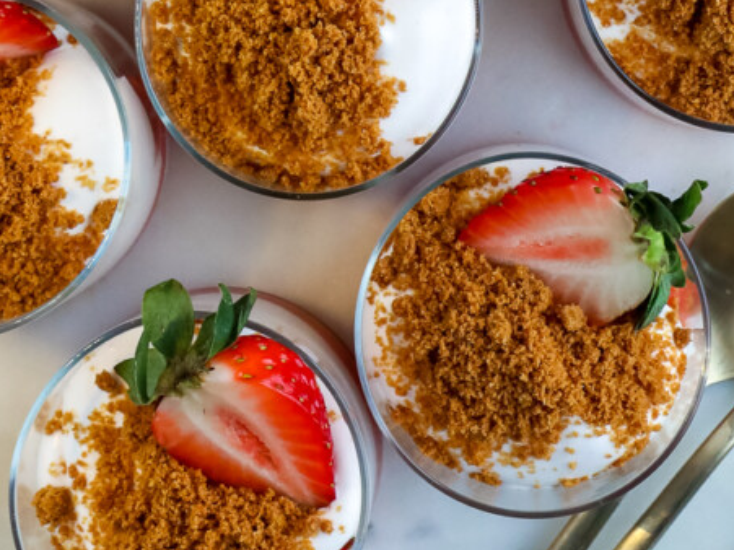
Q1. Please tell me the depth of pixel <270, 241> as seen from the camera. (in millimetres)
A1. 392 mm

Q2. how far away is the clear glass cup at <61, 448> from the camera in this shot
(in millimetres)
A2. 362 mm

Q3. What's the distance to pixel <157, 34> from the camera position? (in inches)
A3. 14.2 in

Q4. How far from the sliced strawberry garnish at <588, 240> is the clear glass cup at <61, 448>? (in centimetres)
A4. 11.1 cm

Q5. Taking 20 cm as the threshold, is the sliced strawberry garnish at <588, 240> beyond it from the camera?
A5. yep

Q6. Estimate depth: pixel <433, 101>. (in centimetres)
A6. 35.7 cm

